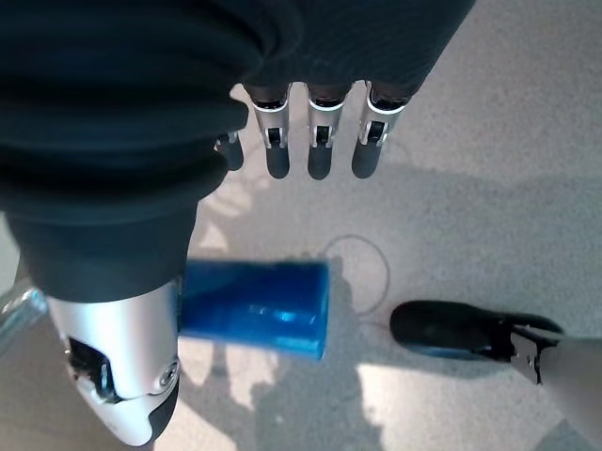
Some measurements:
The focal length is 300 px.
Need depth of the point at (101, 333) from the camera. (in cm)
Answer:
9.3 cm or so.
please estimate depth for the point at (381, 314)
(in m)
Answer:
It's about 0.420 m away.
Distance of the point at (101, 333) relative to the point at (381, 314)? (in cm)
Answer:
That's roughly 38.7 cm.
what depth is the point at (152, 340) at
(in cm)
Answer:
Approximately 12.0 cm.
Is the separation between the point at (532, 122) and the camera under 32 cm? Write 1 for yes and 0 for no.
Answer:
0
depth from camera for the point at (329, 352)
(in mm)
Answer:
That's 421 mm.
